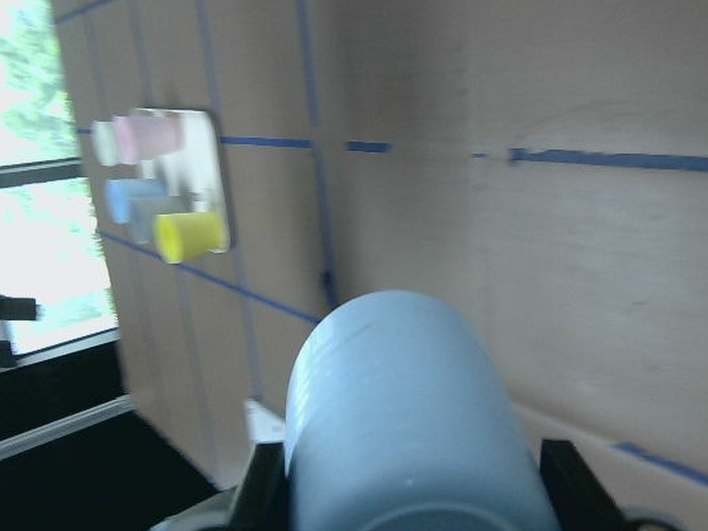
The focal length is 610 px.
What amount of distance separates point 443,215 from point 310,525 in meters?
0.50

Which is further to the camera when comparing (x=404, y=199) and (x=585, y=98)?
(x=404, y=199)

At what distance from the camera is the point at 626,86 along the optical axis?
425mm

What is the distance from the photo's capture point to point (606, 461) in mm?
525

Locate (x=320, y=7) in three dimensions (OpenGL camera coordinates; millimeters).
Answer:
(-36, 281, -657)

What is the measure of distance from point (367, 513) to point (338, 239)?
2.094 ft

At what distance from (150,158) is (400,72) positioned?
0.55m

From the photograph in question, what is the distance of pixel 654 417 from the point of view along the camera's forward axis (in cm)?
47.8

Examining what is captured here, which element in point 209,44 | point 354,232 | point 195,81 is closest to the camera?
point 354,232

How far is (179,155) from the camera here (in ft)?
3.37

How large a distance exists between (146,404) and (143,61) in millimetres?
912

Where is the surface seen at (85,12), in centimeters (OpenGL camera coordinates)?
(-53.4, 50.3, -121.2)

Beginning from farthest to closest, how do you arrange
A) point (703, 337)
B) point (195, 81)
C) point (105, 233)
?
1. point (105, 233)
2. point (195, 81)
3. point (703, 337)

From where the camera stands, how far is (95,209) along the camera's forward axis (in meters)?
1.51

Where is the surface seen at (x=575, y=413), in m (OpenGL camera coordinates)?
(0.194, -0.130, -0.537)

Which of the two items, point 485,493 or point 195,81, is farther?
point 195,81

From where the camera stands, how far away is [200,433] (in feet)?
4.36

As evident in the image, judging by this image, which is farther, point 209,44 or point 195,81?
point 195,81

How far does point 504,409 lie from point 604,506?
0.099 ft

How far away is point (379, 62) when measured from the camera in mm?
612

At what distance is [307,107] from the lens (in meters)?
0.72

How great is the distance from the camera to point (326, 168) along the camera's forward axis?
72.7cm

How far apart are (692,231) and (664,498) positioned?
223mm
